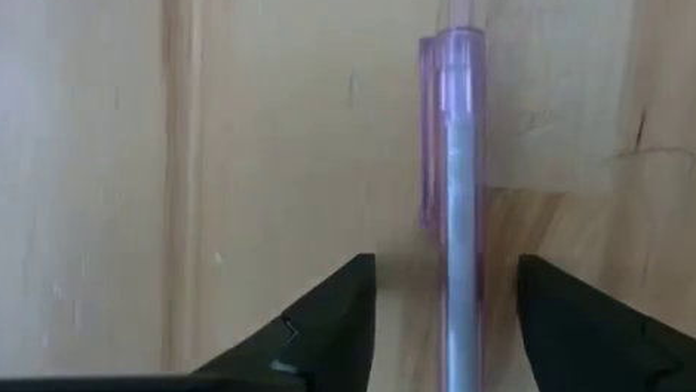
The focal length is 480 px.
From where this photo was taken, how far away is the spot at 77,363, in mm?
122

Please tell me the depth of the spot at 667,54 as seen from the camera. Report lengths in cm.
9.5

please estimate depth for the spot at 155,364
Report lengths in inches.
4.7

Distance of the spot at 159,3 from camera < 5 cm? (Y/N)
N.

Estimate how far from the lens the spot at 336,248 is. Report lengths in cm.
11.2

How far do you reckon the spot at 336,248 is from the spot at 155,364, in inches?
2.1

